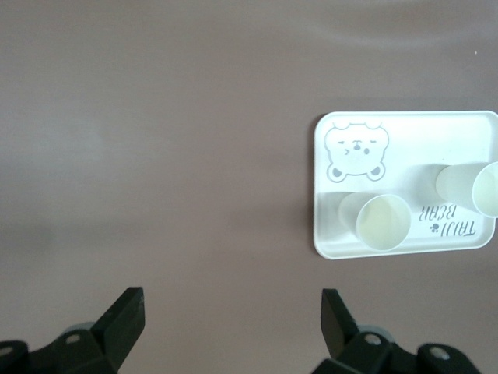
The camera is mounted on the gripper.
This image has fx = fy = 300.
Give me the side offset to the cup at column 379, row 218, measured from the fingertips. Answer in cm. That's 19.2 cm to the right.
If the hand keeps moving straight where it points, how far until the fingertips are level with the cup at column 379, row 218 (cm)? Roughly 26.7 cm.
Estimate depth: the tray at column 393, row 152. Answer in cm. Somewhere near 46.3 cm.
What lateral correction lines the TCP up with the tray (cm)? From here, 22.8 cm to the right.
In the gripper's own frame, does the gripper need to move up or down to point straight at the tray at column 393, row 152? The gripper should go up.
